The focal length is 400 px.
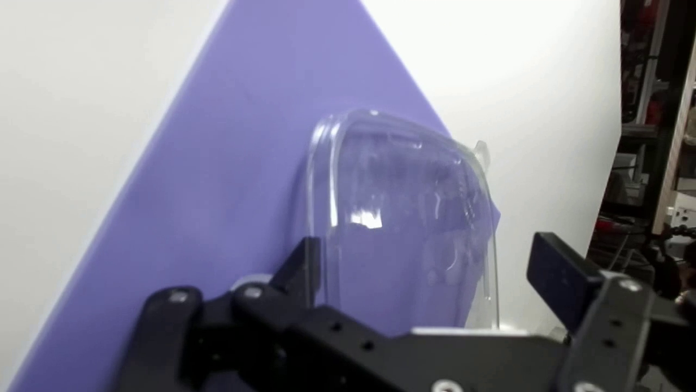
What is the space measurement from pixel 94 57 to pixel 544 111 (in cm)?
34.0

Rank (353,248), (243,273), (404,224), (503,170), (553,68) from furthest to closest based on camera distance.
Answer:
1. (553,68)
2. (503,170)
3. (404,224)
4. (353,248)
5. (243,273)

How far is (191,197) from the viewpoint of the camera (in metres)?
0.12

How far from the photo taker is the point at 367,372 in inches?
3.04

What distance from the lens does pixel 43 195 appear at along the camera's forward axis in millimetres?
87

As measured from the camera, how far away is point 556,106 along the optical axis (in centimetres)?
36.8

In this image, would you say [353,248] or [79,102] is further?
[353,248]

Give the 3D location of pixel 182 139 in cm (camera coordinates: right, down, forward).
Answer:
(-4.7, -1.6, 11.1)

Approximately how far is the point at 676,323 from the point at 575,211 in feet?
1.48

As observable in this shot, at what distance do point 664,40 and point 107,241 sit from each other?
3.97 metres

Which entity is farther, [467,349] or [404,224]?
[404,224]

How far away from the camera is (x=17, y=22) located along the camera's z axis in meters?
0.08

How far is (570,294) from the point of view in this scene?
132 millimetres

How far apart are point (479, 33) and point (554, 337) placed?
0.39m

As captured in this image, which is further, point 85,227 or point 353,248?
point 353,248

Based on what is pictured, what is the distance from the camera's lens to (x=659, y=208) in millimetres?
1446

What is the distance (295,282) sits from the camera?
4.58 inches

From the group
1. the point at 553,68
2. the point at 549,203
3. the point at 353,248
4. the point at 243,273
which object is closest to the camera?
the point at 243,273

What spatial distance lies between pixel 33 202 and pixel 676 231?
6.452ft

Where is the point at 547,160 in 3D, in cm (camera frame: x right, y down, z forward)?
(18.7, -3.5, 37.7)

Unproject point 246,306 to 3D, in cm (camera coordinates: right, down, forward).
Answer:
(-2.8, 3.0, 10.9)

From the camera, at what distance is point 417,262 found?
0.22 m

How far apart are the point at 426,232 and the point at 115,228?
0.15 meters
